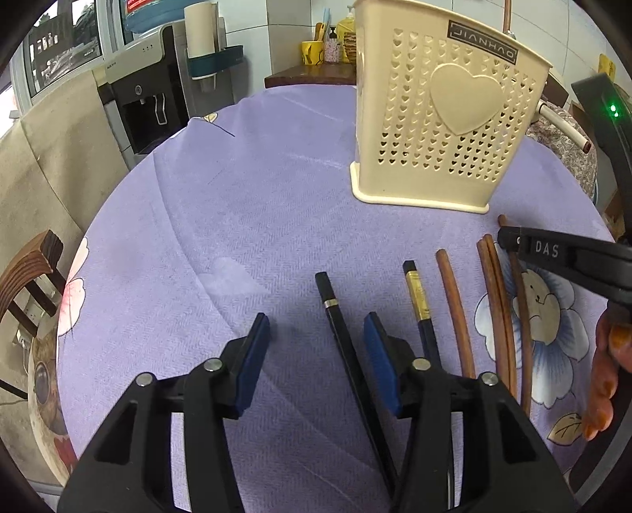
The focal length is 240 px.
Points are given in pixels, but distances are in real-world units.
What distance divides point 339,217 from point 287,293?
71 mm

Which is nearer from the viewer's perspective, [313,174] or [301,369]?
[301,369]

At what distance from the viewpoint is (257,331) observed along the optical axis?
10.0 cm

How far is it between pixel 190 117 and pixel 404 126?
671mm

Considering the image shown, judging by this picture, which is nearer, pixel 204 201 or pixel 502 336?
pixel 502 336

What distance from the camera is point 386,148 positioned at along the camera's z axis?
14.9 cm

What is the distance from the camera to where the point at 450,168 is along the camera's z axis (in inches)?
6.04

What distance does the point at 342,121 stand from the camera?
0.947 feet

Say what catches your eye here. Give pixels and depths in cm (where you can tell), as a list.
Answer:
- wooden chair (28, 284)
- black chopstick (343, 336): 12.0 cm
- cream perforated utensil holder (439, 118): 12.3 cm
- water dispenser (145, 98)

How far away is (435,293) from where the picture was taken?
0.136 m

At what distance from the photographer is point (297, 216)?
0.581 feet

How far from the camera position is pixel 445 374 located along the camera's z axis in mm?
65

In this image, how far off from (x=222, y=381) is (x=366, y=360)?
7.4 centimetres

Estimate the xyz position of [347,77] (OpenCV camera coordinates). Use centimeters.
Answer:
(8.7, -49.5, 53.6)

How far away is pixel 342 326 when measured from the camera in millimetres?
123

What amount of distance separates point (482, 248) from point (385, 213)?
8.1 centimetres

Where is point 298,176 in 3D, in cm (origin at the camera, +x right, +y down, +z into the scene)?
(-1.6, -7.0, 20.8)

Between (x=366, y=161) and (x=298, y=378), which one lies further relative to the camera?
(x=366, y=161)
